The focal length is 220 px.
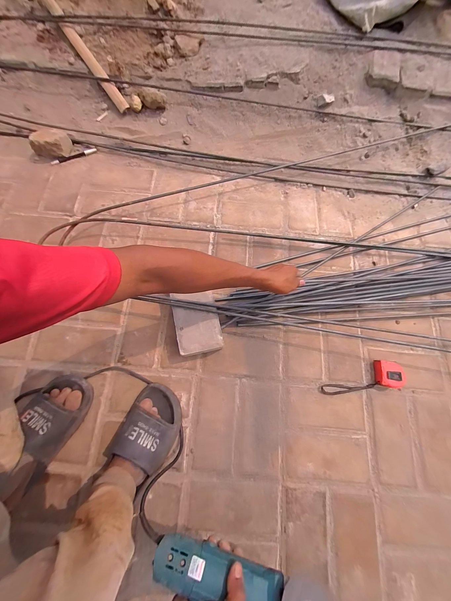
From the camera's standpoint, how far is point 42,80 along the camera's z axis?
774 mm

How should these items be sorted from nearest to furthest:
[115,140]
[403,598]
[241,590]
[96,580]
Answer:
1. [96,580]
2. [241,590]
3. [403,598]
4. [115,140]

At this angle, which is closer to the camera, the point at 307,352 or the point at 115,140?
the point at 307,352

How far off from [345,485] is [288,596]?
0.260 meters

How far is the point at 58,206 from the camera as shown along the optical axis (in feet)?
2.219

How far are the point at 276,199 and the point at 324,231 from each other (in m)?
0.181

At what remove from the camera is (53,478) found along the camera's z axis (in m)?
0.484

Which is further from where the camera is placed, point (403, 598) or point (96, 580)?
point (403, 598)

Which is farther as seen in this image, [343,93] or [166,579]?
[343,93]

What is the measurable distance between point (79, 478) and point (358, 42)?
152.6cm

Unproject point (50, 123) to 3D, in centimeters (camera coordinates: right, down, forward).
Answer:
(-58.5, -59.2, 75.0)

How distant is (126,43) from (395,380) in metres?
1.316

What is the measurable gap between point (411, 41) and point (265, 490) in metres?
1.448

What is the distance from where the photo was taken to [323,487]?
49.1 centimetres

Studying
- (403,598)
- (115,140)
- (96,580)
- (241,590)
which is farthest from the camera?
(115,140)

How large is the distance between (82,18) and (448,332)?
1544 mm

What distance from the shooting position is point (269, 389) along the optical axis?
546mm

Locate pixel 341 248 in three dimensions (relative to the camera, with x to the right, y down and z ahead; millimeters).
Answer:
(342, -153, 660)

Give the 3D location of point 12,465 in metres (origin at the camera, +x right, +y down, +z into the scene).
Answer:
(-0.371, 0.288, 0.391)

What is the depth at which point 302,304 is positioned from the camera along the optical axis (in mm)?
593

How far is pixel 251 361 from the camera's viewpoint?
22.21 inches

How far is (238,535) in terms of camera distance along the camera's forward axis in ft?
1.513

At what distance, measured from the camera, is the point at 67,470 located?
0.489 meters
